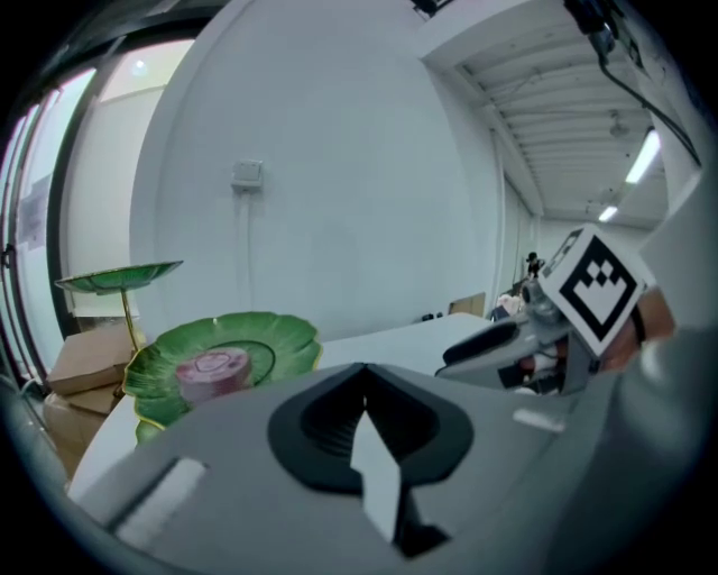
Q1. What distance is the spot at pixel (286, 206) from the camera at (cm)? No need to be exact.
A1. approximately 47 cm

Q2. I need to know: is the spot at pixel (408, 306) over 200 cm from the camera?
A2. no

Q3. What is the distance between the camera and the green leaf-shaped tiered plate stand at (281, 337) (cm)? No need to be exact.
A3. approximately 20 cm

Q4. Checking: how far is the spot at pixel (329, 355) from the green leaf-shaped tiered plate stand at (281, 337) (cm)? No need to be exact.
A4. approximately 26 cm

Q5. What's the distance from my viewpoint to the spot at pixel (329, 355) (cm)? No need to be exact.
A5. approximately 43 cm

Q6. The spot at pixel (283, 185) or the spot at pixel (421, 288), farther from camera?
A6. the spot at pixel (421, 288)

Q7. From this vantage point, how far off is the spot at pixel (393, 334) (cm)? No need to be exact.
A7. approximately 55 cm

